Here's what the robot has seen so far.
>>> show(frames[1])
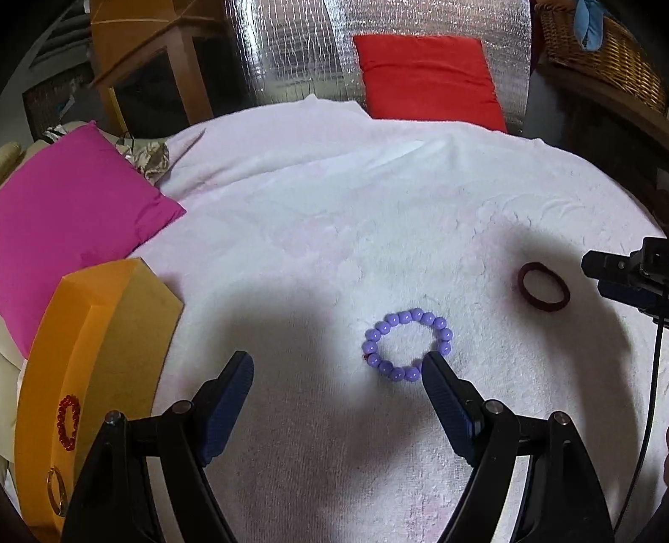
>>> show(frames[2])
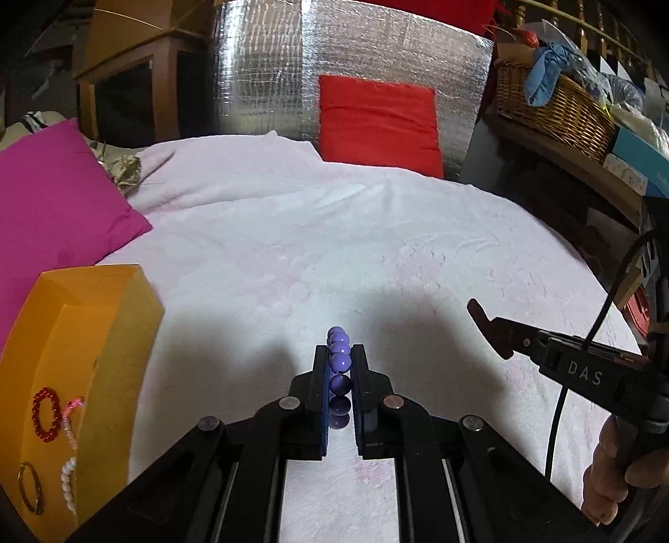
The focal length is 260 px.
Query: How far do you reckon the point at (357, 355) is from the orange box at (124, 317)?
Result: 182 mm
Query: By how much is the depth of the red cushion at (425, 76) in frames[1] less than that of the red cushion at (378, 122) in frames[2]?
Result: 171 mm
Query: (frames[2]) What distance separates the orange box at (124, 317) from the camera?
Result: 154 mm
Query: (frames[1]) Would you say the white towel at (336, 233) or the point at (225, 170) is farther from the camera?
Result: The point at (225, 170)
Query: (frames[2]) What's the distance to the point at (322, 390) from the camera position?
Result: 83 mm
